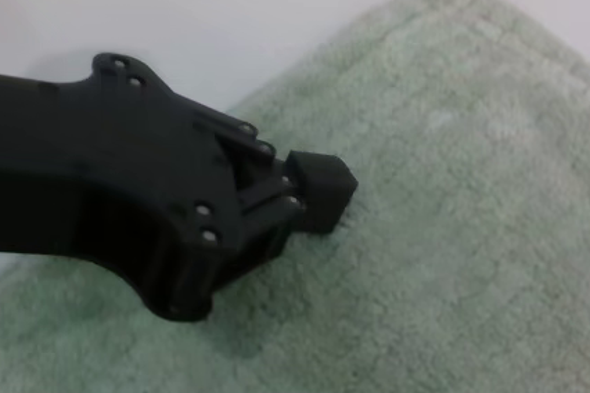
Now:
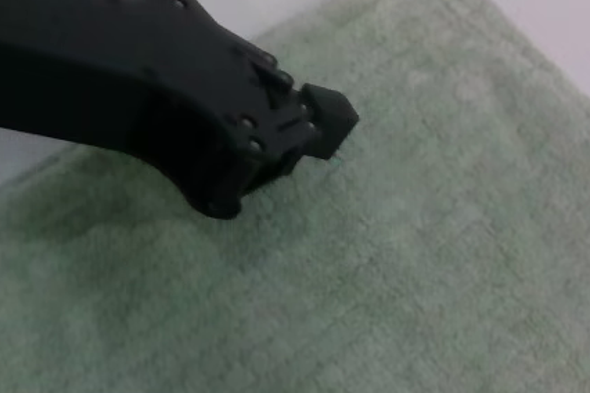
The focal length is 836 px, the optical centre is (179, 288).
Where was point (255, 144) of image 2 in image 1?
[210, 235]
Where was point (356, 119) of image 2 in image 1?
[354, 184]
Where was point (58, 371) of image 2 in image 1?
out of view
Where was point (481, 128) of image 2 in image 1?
[524, 169]
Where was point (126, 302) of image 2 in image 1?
out of view
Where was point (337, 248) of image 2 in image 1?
[349, 337]
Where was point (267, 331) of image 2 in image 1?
out of view
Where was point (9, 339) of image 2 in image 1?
out of view
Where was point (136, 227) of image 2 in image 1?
[110, 333]
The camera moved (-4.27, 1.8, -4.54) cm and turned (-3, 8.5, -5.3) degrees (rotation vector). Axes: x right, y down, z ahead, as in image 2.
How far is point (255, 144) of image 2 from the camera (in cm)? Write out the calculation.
Same point in image 1: (210, 235)
Lens distortion: small
With the camera's turn undone = (210, 235) rotated by (3, -8.5, 5.3) degrees = (92, 188)
Shift in x = 92 - 255 = -163 px
Pixels from centre = 92 - 179 = -87 px
Depth = (focal length * move right - pixels from centre * move ahead) / shift = (836 * (-4.27) - (-87) * (-4.54)) / (-163) = (-3569.72 - 394.98) / (-163) = -3964.7 / (-163) = 24.3 cm
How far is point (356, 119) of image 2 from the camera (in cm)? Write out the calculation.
Same point in image 1: (354, 184)
Lens distortion: small
With the camera's turn undone = (354, 184) rotated by (3, -8.5, 5.3) degrees = (239, 153)
Shift in x = 239 - 356 = -117 px
Pixels from centre = 239 - 179 = 60 px
Depth = (focal length * move right - pixels from centre * move ahead) / shift = (836 * (-4.27) - 60 * (-4.54)) / (-117) = (-3569.72 - (-272.4)) / (-117) = -3297.32 / (-117) = 28.2 cm
